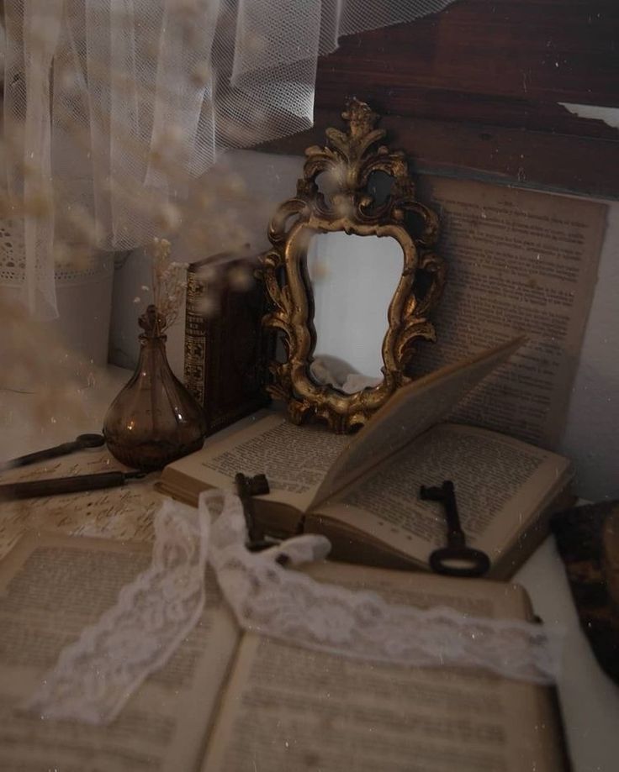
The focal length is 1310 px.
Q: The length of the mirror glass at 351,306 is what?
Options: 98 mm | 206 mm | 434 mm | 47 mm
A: 98 mm
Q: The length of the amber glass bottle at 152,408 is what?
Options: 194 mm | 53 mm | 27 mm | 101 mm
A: 101 mm
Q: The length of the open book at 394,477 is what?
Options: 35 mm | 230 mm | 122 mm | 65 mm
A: 230 mm
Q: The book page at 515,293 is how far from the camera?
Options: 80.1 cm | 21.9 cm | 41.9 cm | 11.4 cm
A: 80.1 cm
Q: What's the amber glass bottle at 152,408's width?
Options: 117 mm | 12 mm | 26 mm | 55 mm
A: 55 mm
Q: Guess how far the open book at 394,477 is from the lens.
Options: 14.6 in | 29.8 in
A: 29.8 in
